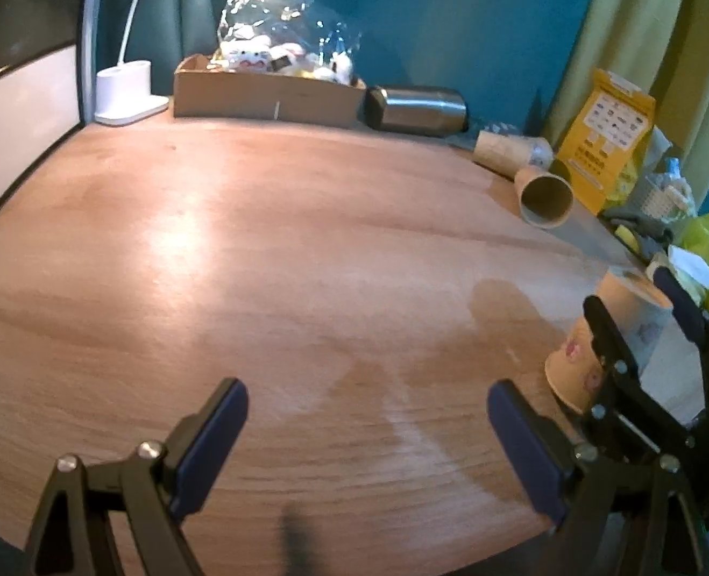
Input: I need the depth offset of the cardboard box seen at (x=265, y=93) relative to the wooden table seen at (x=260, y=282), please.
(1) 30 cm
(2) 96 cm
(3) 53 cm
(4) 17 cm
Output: 4
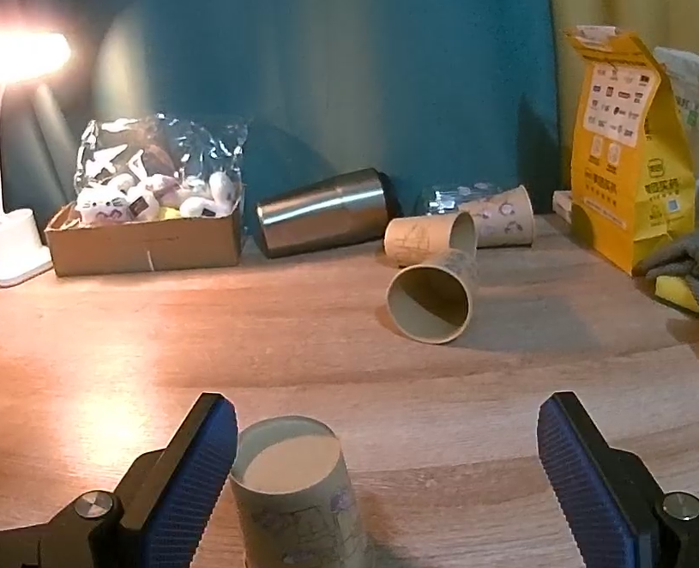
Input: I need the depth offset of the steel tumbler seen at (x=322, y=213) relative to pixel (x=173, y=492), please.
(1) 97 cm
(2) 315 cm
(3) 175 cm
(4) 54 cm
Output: 4
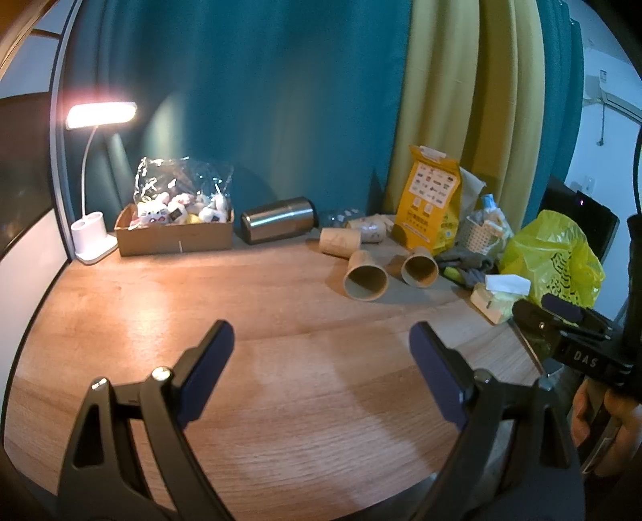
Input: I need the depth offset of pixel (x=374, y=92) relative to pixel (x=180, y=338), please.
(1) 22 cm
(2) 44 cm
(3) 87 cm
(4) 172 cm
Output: 1
